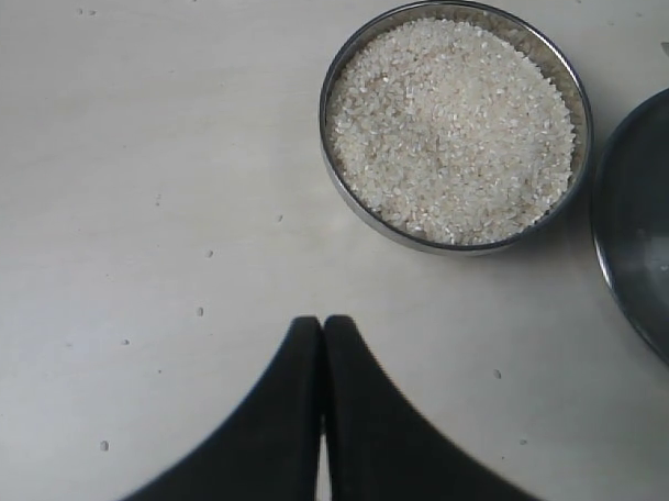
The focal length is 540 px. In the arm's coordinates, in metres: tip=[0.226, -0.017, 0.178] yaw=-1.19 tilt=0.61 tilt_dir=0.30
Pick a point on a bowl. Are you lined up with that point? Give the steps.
Bowl: at (504, 24)
Spot straight below the gripper: (300, 353)
Gap right in the picture ≈ 0.107 m
Gap up in the picture ≈ 0.173 m
Picture right, in the arm's axes = (cos(yaw), sin(yaw)) = (cos(-1.19), sin(-1.19)) = (0.372, -0.928)
Picture up, in the arm's axes = (-sin(yaw), cos(yaw)) = (0.928, 0.372)
Move = gap right × picture right + gap up × picture up = 0.107 × (0.372, -0.928) + 0.173 × (0.928, 0.372) = (0.200, -0.035) m
New position = tip + move = (0.226, -0.017) + (0.200, -0.035) = (0.426, -0.052) m
Distance to move = √(0.200² + (-0.035)²) = 0.203 m
Lined up (within 0.02 m)? 0.203 ≥ 0.02, so no
